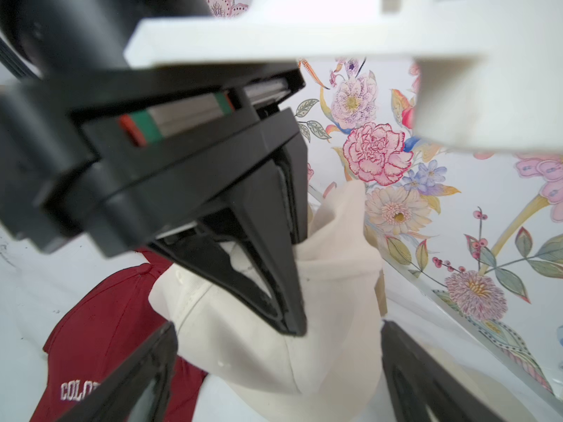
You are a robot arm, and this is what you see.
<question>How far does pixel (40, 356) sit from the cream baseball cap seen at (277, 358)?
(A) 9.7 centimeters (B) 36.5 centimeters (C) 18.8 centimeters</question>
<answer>B</answer>
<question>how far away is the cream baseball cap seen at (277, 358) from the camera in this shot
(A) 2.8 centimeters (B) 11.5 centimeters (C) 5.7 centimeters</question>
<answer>B</answer>
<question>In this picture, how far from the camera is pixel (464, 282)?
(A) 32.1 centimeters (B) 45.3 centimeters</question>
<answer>B</answer>
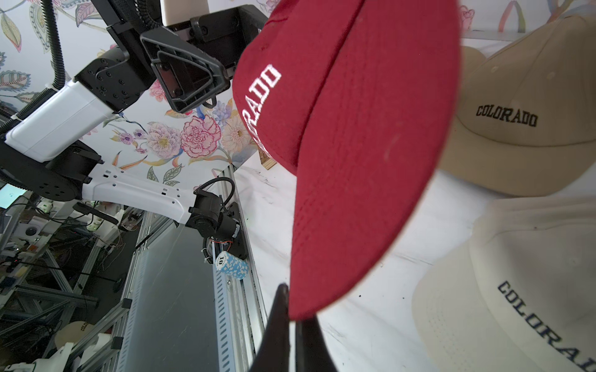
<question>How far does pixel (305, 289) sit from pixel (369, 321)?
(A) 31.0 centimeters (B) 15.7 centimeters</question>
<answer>A</answer>
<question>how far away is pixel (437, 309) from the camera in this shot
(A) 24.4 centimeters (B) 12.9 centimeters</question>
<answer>A</answer>
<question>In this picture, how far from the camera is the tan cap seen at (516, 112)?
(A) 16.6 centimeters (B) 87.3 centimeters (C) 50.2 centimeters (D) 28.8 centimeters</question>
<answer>D</answer>
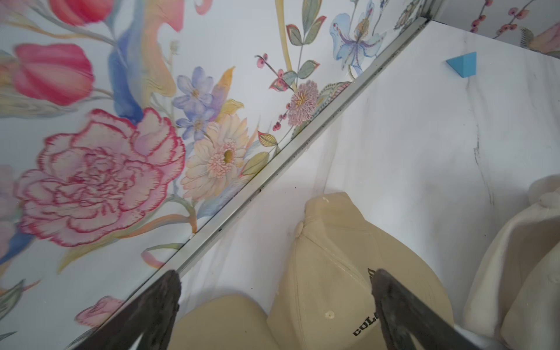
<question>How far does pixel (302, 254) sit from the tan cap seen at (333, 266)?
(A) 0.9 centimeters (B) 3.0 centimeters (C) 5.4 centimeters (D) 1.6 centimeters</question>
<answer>B</answer>
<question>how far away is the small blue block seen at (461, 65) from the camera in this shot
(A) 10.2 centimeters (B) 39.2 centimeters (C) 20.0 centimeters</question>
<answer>B</answer>
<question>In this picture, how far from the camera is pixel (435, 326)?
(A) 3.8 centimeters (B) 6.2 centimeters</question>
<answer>B</answer>
